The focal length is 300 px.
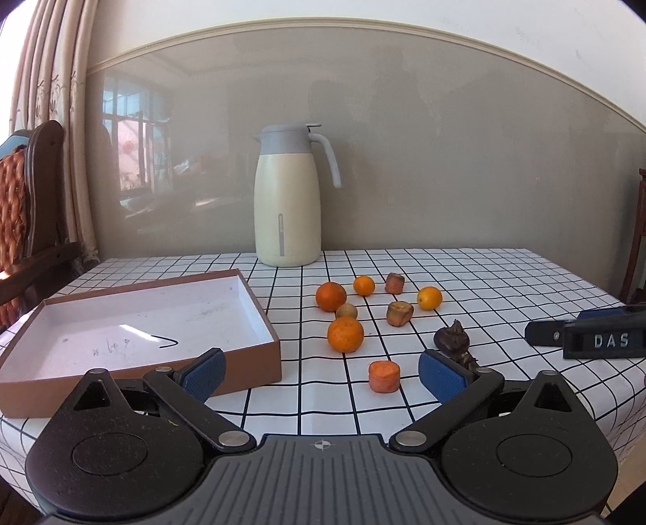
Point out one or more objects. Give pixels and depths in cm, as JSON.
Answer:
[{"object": "empty cardboard box", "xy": [258, 355], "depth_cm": 25.7}, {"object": "carrot stub", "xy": [384, 376], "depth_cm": 25.2}, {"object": "mandarins", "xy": [345, 334], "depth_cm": 31.0}]

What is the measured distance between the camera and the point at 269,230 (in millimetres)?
553

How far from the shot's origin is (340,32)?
1.743ft

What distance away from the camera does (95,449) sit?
0.045 meters

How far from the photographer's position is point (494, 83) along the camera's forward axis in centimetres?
57.4

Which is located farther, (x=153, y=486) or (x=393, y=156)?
(x=393, y=156)

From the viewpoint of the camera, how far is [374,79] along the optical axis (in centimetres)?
57.8

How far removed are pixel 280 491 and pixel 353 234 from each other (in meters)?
0.676

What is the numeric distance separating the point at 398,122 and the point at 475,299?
0.437 meters

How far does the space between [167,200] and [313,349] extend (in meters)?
0.559

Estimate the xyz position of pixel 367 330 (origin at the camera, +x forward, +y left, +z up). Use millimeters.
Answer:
(366, -54, -64)

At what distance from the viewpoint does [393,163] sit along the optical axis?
64.8 cm

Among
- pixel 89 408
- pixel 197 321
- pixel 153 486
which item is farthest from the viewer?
pixel 197 321

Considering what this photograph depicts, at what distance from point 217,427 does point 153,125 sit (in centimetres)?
76.8

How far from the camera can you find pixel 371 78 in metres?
0.577

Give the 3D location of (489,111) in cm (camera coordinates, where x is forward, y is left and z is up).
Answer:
(60.2, -42.6, 43.0)

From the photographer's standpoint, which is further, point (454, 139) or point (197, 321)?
point (454, 139)

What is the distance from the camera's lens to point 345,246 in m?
0.710
